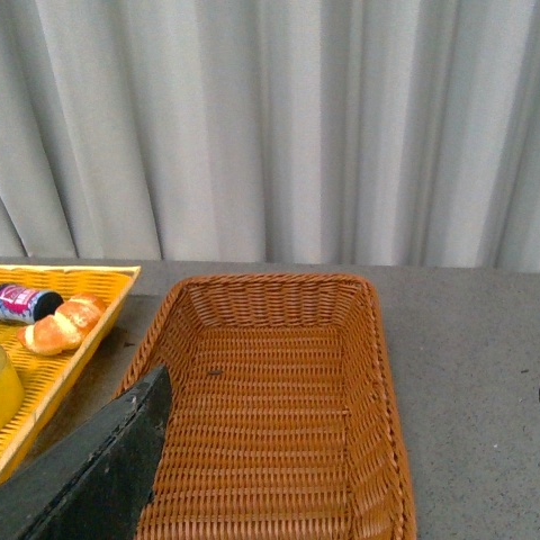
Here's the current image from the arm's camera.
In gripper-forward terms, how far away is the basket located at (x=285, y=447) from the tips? Roughly 196 millimetres ahead of the tips.
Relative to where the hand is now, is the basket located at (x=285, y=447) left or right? Left, judging by the image.
